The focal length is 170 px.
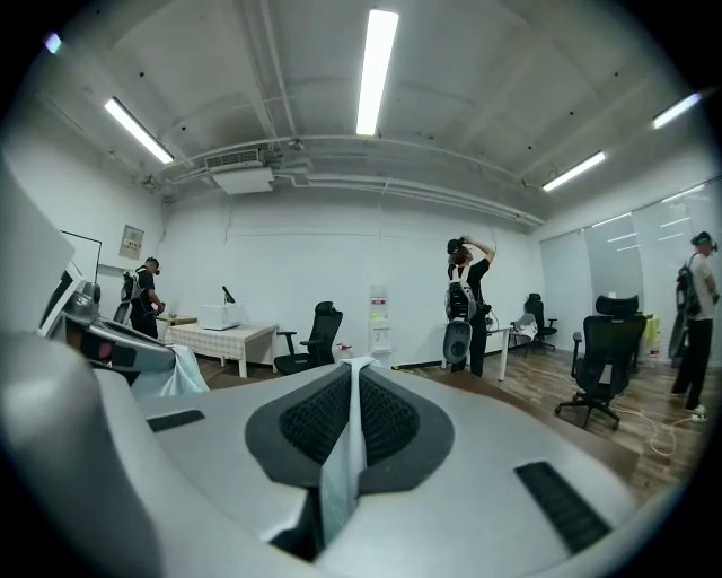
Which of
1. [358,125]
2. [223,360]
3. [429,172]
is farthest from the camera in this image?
[429,172]

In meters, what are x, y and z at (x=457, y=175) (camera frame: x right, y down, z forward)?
(1.848, -1.999, 2.593)

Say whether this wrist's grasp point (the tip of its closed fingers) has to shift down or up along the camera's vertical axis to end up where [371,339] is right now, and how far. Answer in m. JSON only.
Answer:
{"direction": "down", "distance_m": 0.701}

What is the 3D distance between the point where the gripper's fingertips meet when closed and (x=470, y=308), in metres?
1.837

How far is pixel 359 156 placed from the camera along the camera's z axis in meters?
2.140

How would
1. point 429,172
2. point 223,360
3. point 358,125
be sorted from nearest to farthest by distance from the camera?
1. point 358,125
2. point 223,360
3. point 429,172

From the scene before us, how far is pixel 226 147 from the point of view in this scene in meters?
1.452

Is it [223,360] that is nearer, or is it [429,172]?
[223,360]

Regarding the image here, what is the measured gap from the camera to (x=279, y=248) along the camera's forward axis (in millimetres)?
2457

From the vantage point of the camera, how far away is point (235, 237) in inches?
94.71

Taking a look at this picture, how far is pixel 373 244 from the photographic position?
261.1 cm

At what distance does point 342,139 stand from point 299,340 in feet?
9.763

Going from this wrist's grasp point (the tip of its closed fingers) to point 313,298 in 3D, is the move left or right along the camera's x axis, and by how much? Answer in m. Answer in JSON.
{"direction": "left", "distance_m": 0.644}

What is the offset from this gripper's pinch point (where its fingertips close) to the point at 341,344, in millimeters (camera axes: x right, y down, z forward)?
(-213, 764, 2069)

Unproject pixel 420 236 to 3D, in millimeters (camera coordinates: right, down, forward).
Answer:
(1042, -781, 2704)

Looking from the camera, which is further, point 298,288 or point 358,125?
point 298,288

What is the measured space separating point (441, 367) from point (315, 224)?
3.021 meters

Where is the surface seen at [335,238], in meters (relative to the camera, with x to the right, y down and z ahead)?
(-0.343, -0.684, 2.563)

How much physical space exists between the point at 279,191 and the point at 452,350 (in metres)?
3.410

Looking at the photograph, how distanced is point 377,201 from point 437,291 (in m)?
1.796

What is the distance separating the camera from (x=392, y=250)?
103.42 inches

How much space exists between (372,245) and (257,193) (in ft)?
7.212

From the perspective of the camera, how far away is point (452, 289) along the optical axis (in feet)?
5.359

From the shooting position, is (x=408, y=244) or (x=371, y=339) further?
(x=408, y=244)

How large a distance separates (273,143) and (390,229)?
7.223ft

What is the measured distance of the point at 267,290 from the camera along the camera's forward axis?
2.366 metres

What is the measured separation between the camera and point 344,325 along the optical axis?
7.935 feet
